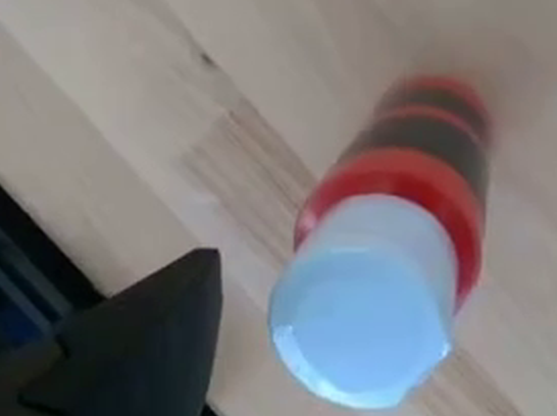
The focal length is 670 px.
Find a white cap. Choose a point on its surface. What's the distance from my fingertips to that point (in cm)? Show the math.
Where the fingertips would meet: at (402, 279), depth ≈ 10.9 cm
White cap: at (362, 306), depth ≈ 9.3 cm
Ahead = object depth - fingertip depth = 9.3 - 10.9 = -1.6 cm
Right of the fingertips ≈ -0.7 cm
Down from the fingertips ≈ 0.1 cm
Distance = sqrt(ahead^2 + right^2 + down^2) = sqrt((-1.6)^2 + (-0.7)^2 + 0.1^2) = 1.7 cm
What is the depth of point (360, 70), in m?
0.185
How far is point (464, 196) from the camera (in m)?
0.117
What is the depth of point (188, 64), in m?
0.197
